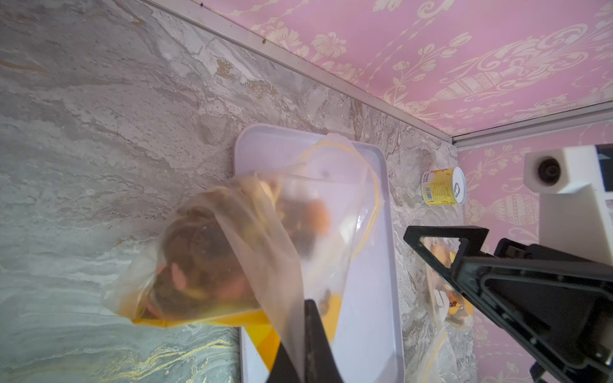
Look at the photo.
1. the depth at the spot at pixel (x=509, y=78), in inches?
14.8
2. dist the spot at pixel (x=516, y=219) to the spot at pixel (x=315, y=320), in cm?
77.2
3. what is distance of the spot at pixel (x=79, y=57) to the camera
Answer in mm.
157
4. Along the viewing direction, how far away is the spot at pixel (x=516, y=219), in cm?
58.9
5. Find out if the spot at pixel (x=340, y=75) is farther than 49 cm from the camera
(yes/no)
No.
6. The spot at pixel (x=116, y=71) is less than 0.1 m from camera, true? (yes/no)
No.
